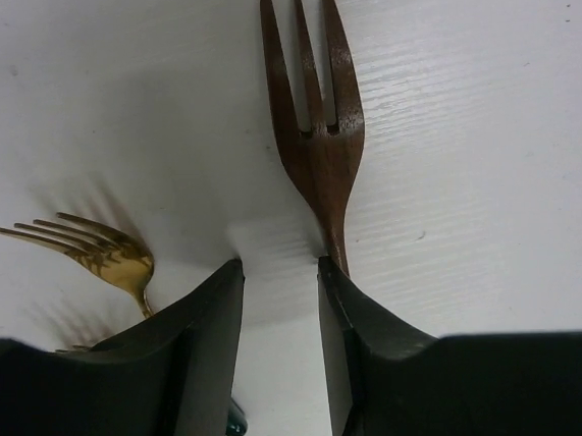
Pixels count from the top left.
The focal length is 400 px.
The point at [146, 154] and the point at [571, 204]: which is further from the camera?
point at [571, 204]
How far back from the lens is the point at [86, 178]? [millimeters] Just the number.
121
How far back from the lens is the point at [486, 250]? [millimeters] Just the number.
164
Depth reading at the point at [101, 146]? [millimeters] Just the number.
115
Of the point at [448, 194] and the point at [190, 50], is the latter farther from the camera?
no
How far does the point at [190, 50] sit from the point at [86, 178]? [millimeters] Just the number.
52
Work out how far the point at [101, 146] is from the point at [146, 154]. [millimeters] Just the number.
12
